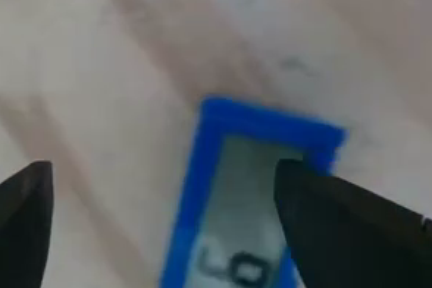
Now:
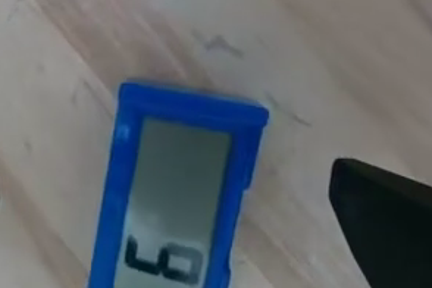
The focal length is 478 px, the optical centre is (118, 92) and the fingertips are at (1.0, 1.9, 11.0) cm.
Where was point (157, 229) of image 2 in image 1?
[230, 239]
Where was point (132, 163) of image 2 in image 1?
[211, 176]
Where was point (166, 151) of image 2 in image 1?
[243, 164]
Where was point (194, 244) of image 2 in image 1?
[264, 254]
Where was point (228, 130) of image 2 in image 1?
[303, 147]
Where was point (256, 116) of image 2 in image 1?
[330, 136]
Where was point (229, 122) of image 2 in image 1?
[305, 141]
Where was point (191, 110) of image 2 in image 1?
[270, 127]
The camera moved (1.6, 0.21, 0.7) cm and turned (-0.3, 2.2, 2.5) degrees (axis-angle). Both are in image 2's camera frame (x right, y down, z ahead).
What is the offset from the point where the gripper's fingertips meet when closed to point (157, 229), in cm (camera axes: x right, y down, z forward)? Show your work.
Match in image 1: (230, 239)
Lens distortion: small
Without the rotation = (230, 239) rotated by (0.3, -2.2, -2.5) degrees = (217, 230)
Shift in x = 217 - 157 = 60 px
Pixels from centre = 217 - 118 = 99 px
Depth = (focal length * move right - pixels from centre * move ahead) / shift = (478 * 1.6 - 99 * 0.7) / 60 = (764.8 - 69.3) / 60 = 695.5 / 60 = 11.6 cm
Right of the camera = (x - centre x) * depth / focal length = (157 - 118) * 11.6 / 478 = 0.9 cm
Down from the camera = (y - centre y) * depth / focal length = (229 - 92) * 11.6 / 478 = 3.3 cm
Offset = (right, down, depth) - fingertips = (0.9, 3.3, 11.6) - (1.0, 1.9, 11.0) = (-0.1, 1.4, 0.6) cm
Between the fingers? maybe
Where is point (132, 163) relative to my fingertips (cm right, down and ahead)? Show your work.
Match in image 1: (211, 176)
Lens distortion: small
Without the rotation = (211, 176) rotated by (0.3, -2.2, -2.5) degrees = (195, 169)
Shift in x = 195 - 132 = 63 px
Pixels from centre = 195 - 118 = 77 px
Depth = (focal length * move right - pixels from centre * move ahead) / shift = (478 * 1.6 - 77 * 0.7) / 63 = (764.8 - 53.9) / 63 = 710.9 / 63 = 11.3 cm
Right of the camera = (x - centre x) * depth / focal length = (132 - 118) * 11.3 / 478 = 0.3 cm
Down from the camera = (y - centre y) * depth / focal length = (163 - 92) * 11.3 / 478 = 1.7 cm
Offset = (right, down, depth) - fingertips = (0.3, 1.7, 11.3) - (1.0, 1.9, 11.0) = (-0.7, -0.2, 0.3) cm
Between the fingers? yes
